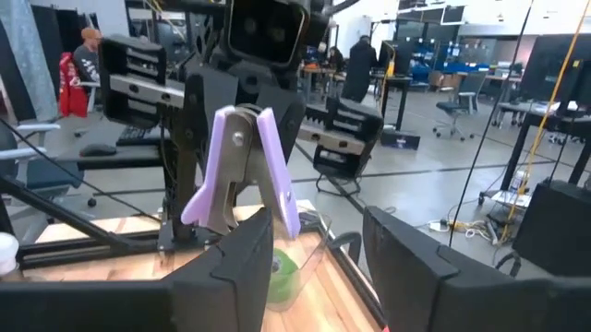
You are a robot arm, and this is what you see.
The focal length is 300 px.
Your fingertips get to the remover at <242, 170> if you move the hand 3 centimetres to the left, 2 centimetres up and 1 centimetre forward.
